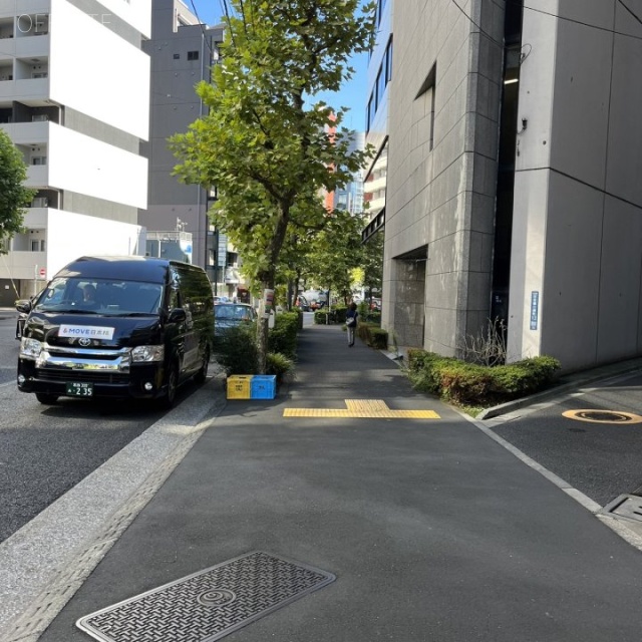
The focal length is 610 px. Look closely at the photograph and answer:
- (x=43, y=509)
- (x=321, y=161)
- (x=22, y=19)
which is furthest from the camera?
(x=22, y=19)

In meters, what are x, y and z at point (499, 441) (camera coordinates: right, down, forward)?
(2.17, 1.47, 7.37)

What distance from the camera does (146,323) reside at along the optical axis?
8.16 meters

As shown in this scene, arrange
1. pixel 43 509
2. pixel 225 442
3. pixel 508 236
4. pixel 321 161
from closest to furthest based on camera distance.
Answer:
pixel 43 509 → pixel 225 442 → pixel 321 161 → pixel 508 236

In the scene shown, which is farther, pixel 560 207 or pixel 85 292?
pixel 560 207

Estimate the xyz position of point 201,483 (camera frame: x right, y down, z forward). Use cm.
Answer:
(-107, 145, 542)

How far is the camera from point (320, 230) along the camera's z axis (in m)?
13.2

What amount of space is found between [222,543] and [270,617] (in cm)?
104

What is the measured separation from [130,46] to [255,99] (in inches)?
1946

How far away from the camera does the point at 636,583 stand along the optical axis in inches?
143

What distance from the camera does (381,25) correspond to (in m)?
28.3

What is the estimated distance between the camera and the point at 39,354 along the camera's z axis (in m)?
7.91

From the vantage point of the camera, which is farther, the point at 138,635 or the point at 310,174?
the point at 310,174

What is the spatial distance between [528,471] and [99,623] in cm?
440

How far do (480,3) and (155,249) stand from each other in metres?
51.8

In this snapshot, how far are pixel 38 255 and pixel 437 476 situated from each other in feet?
144

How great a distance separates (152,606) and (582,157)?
12.0 m

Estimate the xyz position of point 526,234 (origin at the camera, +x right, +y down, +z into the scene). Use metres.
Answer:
(3.93, -1.66, 11.59)

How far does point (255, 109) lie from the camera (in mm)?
10633

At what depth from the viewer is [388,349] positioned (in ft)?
70.4

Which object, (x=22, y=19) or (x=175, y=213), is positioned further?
(x=175, y=213)

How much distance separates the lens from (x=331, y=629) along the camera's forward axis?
3012mm

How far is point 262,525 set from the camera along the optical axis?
442 centimetres
